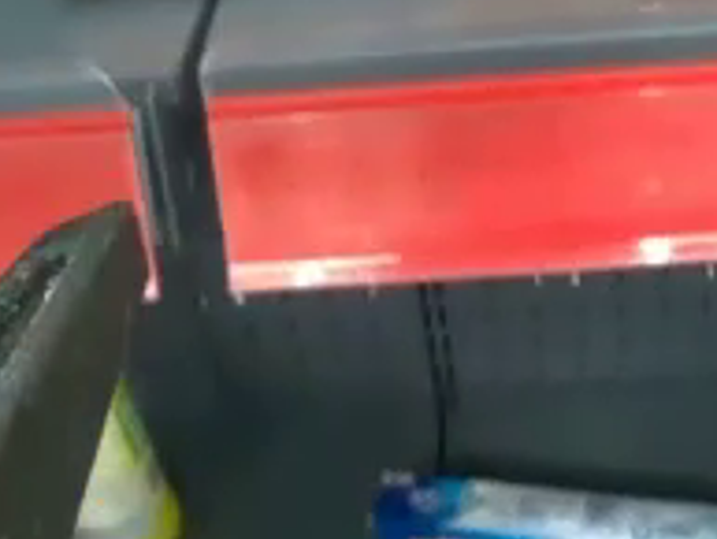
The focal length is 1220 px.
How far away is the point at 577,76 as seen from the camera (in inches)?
9.23

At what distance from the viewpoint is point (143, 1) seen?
0.905 ft

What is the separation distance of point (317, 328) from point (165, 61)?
50.0 cm

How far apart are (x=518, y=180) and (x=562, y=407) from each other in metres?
0.477

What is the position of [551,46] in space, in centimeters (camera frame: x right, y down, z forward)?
(3.8, -4.3, 23.4)

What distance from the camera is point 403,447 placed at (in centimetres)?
69.4

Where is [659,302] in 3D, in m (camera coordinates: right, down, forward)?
(0.178, 0.020, 0.701)

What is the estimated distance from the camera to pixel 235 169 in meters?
0.249

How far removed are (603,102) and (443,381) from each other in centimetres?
50.4

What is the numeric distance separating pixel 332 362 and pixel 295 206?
50.7cm

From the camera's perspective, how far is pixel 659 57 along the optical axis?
23.1 cm

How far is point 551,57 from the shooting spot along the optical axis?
23.5cm

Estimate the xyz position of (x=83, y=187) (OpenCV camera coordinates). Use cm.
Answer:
(-5.5, -1.7, 26.0)

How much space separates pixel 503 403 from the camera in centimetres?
70.8

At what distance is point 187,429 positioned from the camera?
72.4 centimetres

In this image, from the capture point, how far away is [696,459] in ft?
2.173
